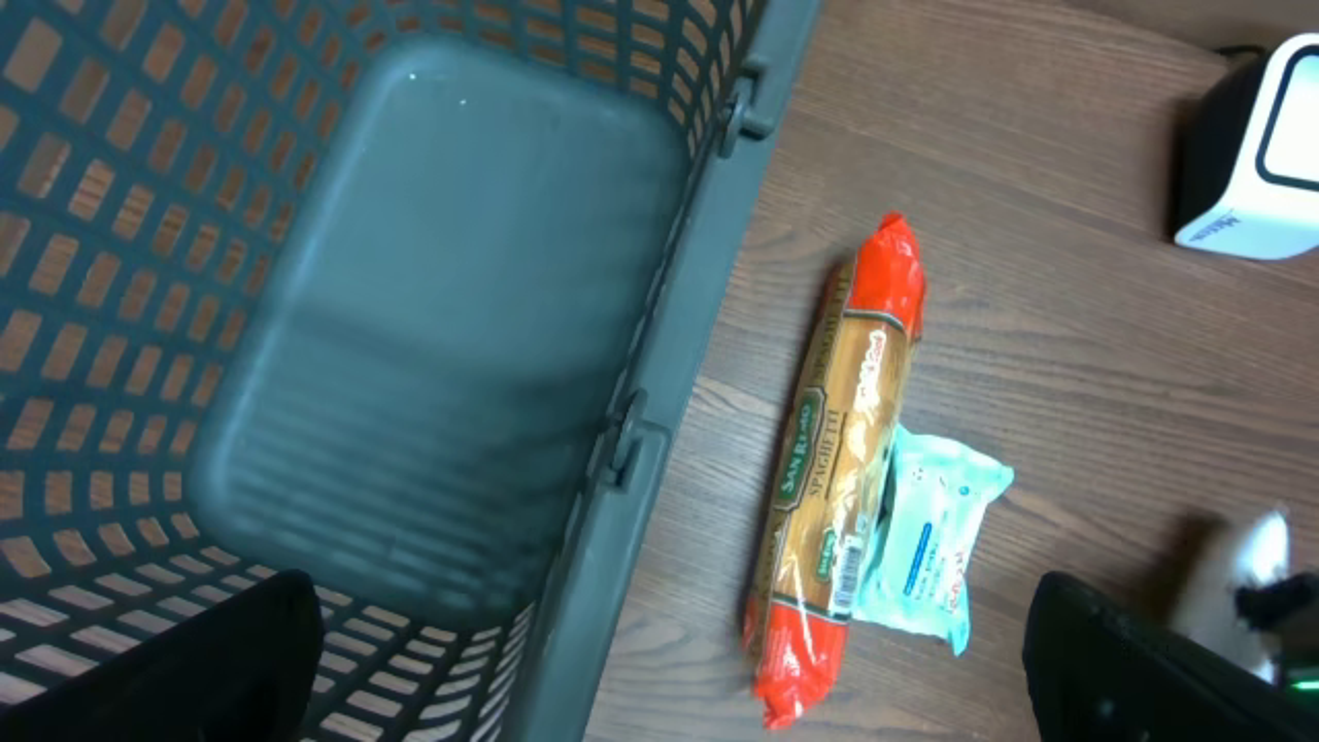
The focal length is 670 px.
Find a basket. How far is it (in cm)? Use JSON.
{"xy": [378, 209], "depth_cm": 44.2}
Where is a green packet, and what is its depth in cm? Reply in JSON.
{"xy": [944, 481], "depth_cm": 42.4}
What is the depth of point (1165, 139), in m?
0.504
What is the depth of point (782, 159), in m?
0.485
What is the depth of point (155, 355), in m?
0.342
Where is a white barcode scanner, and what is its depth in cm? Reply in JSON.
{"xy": [1247, 203], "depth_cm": 43.2}
